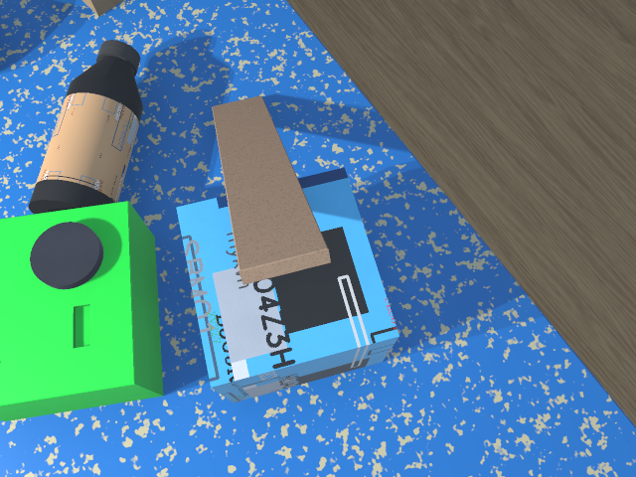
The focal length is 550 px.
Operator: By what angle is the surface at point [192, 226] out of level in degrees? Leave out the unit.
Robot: 0
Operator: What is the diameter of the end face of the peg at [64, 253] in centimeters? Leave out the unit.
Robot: 4.1
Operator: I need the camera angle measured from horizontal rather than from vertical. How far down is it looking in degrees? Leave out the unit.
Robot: 68
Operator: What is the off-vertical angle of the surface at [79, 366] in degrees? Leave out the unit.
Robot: 90
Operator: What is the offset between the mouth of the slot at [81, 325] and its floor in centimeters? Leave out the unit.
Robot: 0.3
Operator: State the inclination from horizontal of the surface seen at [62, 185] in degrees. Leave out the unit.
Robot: 5
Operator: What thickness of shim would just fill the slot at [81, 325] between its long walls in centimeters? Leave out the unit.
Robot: 0.9
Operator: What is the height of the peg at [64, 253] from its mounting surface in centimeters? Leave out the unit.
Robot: 0.7
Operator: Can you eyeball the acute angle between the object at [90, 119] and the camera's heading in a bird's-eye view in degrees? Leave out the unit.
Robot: 6
